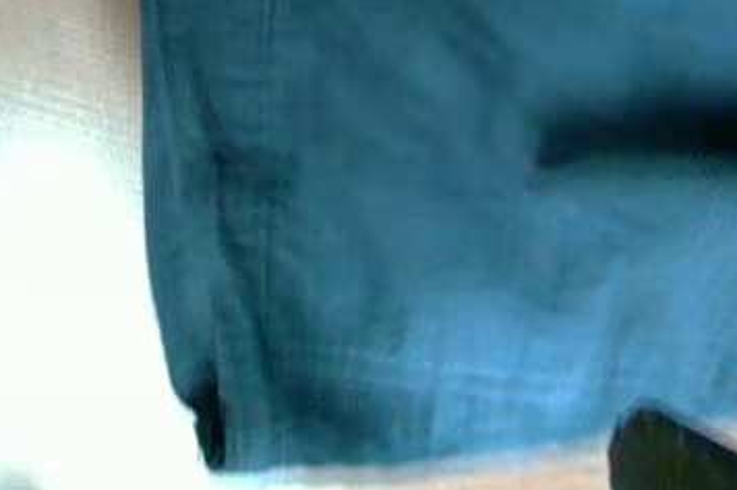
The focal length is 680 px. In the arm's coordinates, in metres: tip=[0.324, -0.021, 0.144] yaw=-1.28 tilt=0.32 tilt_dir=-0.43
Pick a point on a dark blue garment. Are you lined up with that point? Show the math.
Dark blue garment: pixel (551, 60)
Spot straight below the gripper: (202, 213)
Offset right in the picture ≈ 0.132 m
Offset up in the picture ≈ 0.053 m
Picture right, in the arm's axes = (cos(yaw), sin(yaw)) = (cos(-1.28), sin(-1.28)) = (0.287, -0.958)
Picture up, in the arm's axes = (-sin(yaw), cos(yaw)) = (0.958, 0.287)
Move = offset right × picture right + offset up × picture up = 0.132 × (0.287, -0.958) + 0.053 × (0.958, 0.287) = (0.089, -0.111) m
Target = tip + move = (0.324, -0.021) + (0.089, -0.111) = (0.413, -0.132) m
Length of the move = √(0.089² + (-0.111)²) = 0.142 m
Lined up (within 0.02 m)? 0.142 ≥ 0.02, so no
